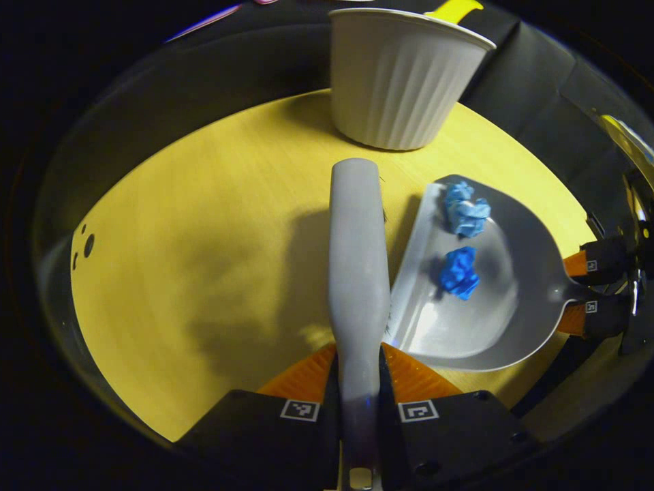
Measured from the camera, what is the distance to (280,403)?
63mm

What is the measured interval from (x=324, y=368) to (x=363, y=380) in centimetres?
2.2

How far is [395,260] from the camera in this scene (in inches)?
7.07

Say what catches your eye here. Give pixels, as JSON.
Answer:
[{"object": "broom", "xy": [356, 273]}]

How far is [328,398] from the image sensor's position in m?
0.070

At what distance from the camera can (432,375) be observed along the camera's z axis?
8.0 cm

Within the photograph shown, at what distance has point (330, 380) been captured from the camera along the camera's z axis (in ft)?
0.276

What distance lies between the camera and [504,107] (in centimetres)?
25.5

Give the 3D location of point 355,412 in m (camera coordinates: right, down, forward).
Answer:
(0.009, 0.086, 0.071)

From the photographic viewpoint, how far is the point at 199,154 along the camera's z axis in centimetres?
23.6

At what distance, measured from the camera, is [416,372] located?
0.084 meters

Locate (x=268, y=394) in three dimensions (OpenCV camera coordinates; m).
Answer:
(-0.031, 0.076, 0.075)
